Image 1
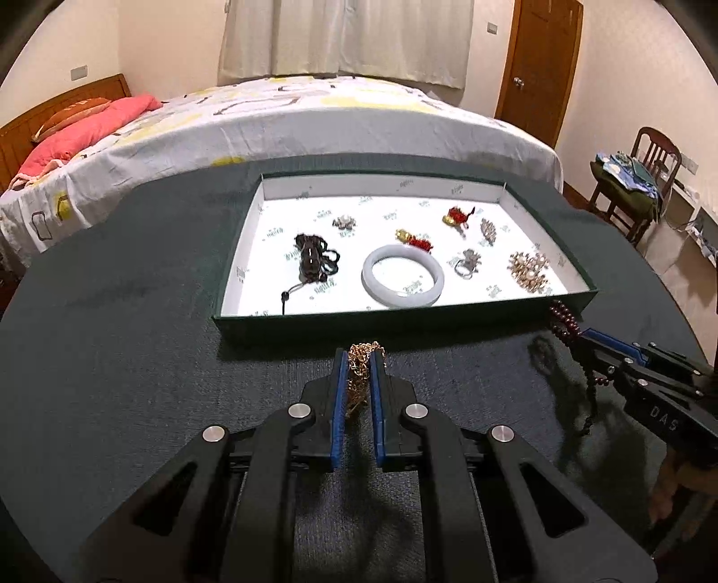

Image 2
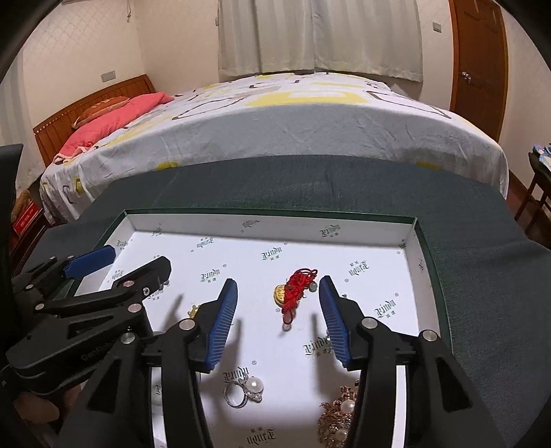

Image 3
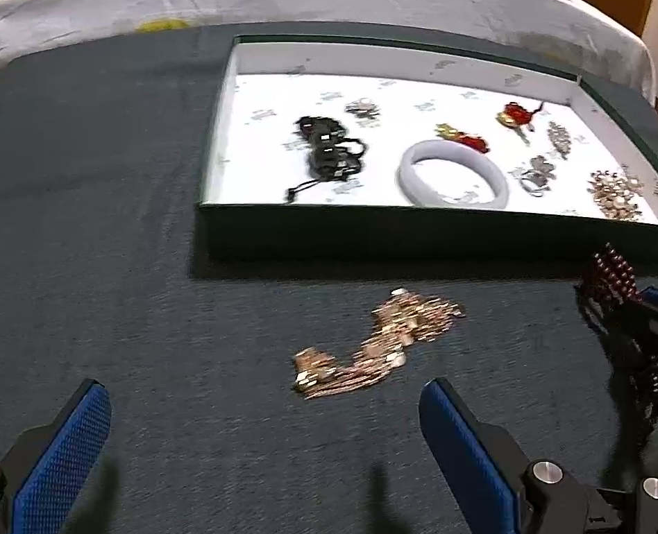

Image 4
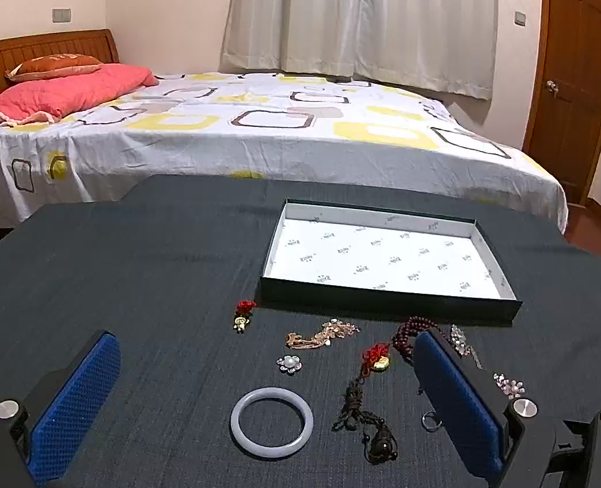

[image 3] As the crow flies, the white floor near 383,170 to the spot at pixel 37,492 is twenty-three centimetres.
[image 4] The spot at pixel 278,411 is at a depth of twenty-nine centimetres.
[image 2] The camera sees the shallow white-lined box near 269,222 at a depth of nineteen centimetres.
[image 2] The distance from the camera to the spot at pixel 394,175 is twenty-nine centimetres.
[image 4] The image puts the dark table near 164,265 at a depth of forty-five centimetres.
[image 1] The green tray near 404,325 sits eighteen centimetres from the camera.
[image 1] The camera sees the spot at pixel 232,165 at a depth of forty-five centimetres.
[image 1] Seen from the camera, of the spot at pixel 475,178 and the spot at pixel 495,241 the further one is the spot at pixel 475,178.
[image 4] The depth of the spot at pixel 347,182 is seventy-eight centimetres.
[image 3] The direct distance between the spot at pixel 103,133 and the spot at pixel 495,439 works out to twenty-nine centimetres.
